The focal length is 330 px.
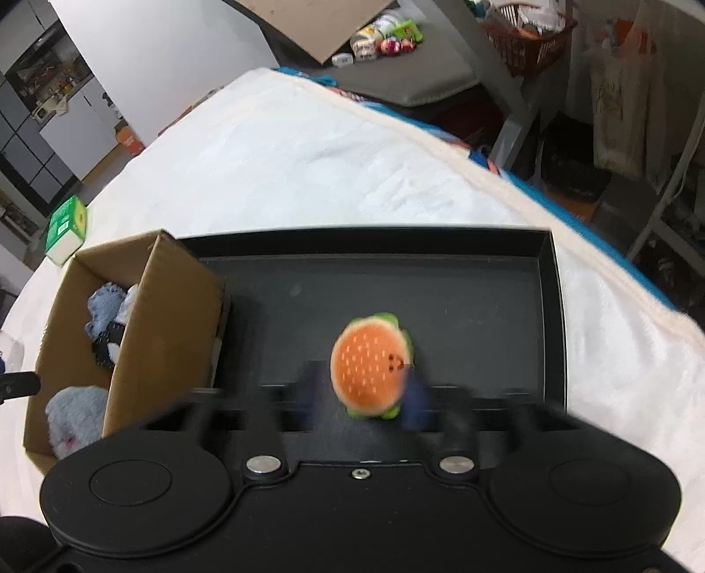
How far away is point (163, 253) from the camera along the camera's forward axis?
0.603 feet

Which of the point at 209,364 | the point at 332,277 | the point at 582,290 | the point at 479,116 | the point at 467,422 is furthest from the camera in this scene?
the point at 479,116

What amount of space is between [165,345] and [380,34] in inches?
28.14

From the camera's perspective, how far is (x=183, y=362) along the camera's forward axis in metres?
0.193

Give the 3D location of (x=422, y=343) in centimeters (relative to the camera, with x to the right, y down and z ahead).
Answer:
(4.0, 3.4, 21.1)

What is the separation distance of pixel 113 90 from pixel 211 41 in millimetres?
510

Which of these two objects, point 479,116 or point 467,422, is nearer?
point 467,422

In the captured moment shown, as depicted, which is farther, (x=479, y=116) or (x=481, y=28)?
(x=479, y=116)

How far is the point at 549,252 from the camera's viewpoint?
7.39 inches

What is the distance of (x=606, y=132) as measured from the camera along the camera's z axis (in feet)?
1.222

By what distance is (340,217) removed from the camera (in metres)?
0.285

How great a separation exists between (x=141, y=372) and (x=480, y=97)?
1.910ft

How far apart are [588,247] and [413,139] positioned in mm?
195

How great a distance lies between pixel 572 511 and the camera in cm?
3.7

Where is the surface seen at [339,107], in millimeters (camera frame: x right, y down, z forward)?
(-29, -242, 381)

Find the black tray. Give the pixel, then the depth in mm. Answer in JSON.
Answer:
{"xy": [374, 233], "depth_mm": 235}

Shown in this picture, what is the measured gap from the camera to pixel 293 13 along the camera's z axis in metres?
0.496

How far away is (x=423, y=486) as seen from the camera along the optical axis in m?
0.051

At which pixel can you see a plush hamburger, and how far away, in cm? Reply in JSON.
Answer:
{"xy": [368, 366], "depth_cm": 12.8}
